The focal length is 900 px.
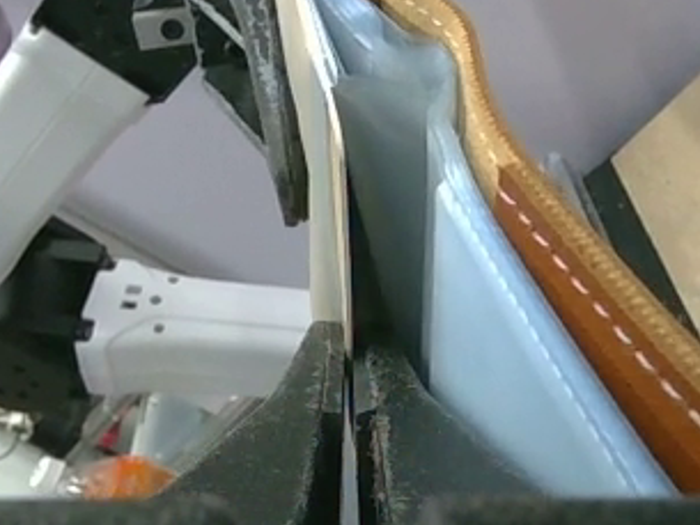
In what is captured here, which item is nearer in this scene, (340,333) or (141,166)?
(340,333)

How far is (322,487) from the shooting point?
0.272ft

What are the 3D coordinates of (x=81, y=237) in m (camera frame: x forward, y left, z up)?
(0.504, 0.150, 0.014)

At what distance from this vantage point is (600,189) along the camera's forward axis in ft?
2.342

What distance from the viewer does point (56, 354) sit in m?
0.470

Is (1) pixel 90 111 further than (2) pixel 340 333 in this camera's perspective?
Yes

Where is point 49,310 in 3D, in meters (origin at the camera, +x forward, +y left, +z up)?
(0.469, 0.156, -0.025)

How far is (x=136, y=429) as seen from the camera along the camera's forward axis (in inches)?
60.65

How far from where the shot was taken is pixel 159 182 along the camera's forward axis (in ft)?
2.557

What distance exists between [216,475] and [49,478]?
0.818m

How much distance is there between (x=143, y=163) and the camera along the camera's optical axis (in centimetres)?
76.7

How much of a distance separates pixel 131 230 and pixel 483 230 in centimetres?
74.3

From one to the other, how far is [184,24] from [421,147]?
0.451 ft

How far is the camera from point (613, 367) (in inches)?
3.32

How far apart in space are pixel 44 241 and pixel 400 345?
0.394 metres

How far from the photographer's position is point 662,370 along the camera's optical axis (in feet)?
0.261

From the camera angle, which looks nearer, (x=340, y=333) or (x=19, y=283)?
(x=340, y=333)
